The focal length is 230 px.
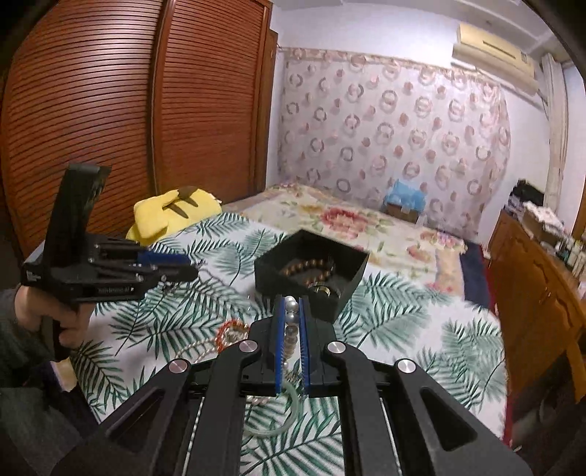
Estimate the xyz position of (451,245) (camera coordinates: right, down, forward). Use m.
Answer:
(0.957, -0.012, 1.111)

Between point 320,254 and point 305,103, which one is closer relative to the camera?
point 320,254

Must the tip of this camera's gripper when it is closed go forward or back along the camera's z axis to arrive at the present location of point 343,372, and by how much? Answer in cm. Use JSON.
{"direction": "back", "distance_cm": 6.2}

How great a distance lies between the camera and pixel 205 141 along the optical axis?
100.4 centimetres

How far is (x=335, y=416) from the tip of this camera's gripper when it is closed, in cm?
15.1

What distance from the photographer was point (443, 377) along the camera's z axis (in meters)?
0.204

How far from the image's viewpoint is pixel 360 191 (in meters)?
2.088

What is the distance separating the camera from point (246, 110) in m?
1.162

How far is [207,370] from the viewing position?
70 mm

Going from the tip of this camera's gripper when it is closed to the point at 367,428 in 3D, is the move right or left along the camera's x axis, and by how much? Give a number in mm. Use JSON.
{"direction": "right", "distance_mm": 18}

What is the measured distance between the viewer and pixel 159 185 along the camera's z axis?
0.857 m

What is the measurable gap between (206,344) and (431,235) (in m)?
1.342

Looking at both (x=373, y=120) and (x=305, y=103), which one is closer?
(x=373, y=120)

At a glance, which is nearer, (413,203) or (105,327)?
(105,327)

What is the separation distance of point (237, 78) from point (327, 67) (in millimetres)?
1221

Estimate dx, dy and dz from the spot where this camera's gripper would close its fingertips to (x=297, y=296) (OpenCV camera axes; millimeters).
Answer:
(6, 26, 154)

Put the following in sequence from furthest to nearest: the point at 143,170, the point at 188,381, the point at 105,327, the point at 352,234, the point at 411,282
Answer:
the point at 352,234 → the point at 143,170 → the point at 411,282 → the point at 105,327 → the point at 188,381

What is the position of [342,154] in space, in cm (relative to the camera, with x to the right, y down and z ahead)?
(49.0, -89.1, 200.5)

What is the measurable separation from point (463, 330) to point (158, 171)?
1.126 metres

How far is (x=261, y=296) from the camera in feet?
1.069

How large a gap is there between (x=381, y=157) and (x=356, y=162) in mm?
245

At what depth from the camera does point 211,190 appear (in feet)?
3.847

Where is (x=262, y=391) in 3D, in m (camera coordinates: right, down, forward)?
(-0.010, 0.049, 0.065)

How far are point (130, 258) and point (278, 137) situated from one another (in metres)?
2.361

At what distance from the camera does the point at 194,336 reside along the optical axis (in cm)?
25.1

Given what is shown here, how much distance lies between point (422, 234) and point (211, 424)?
1.399 metres

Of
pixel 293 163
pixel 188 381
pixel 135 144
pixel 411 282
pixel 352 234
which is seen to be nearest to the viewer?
pixel 188 381
